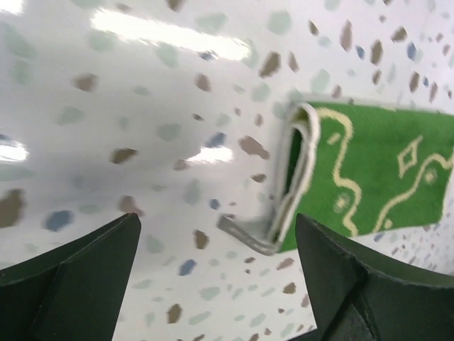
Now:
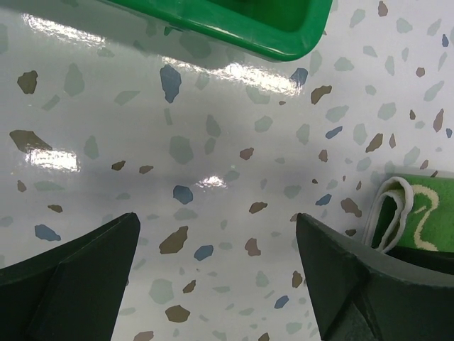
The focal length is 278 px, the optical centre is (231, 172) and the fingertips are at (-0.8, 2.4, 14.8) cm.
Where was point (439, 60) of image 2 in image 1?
out of view
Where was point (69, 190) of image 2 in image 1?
out of view
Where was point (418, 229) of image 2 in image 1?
[337, 166]
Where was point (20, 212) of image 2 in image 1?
out of view
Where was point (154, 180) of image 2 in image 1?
out of view
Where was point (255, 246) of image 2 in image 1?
[133, 205]
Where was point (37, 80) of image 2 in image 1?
out of view
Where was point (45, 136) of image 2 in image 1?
out of view
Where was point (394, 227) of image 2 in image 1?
[303, 162]
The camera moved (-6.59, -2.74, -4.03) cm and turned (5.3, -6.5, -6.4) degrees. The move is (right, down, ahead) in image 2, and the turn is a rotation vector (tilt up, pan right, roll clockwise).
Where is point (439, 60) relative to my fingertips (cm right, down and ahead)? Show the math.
In image 1: out of view, so can't triangulate
Estimated depth: about 23.1 cm
Right of the camera: about 17.6 cm
Down from the camera: about -9.4 cm
From the fingertips = (right, down, depth) - fingertips = (17.6, -9.4, 23.1) - (-0.8, 2.4, 14.8) = (18.4, -11.8, 8.3) cm
Would the fingertips close on that exact spot? no
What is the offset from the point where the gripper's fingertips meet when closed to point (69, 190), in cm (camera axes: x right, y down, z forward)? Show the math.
In image 1: out of view, so can't triangulate
Estimated depth: about 16.6 cm
Right of the camera = (x - centre x) * depth / focal length = (69 - 231) * 16.6 / 278 = -9.7 cm
Down from the camera = (y - centre y) * depth / focal length = (190 - 172) * 16.6 / 278 = 1.1 cm
From the fingertips = (right, down, depth) - fingertips = (-9.7, 1.1, 16.6) - (-0.8, 2.4, 14.8) = (-8.9, -1.3, 1.8) cm
Would the fingertips close on that exact spot? no
